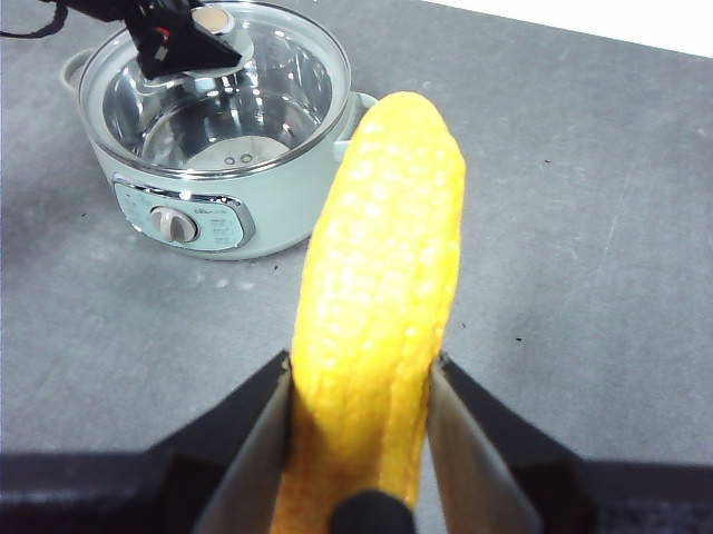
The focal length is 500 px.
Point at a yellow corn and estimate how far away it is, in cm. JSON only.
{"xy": [380, 277], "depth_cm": 10.9}
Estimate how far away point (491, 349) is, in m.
0.470
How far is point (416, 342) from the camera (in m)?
0.112
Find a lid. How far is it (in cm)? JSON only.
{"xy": [196, 125], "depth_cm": 55.2}
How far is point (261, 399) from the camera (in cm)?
10.0
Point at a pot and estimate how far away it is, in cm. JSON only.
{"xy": [172, 155], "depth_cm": 53.8}
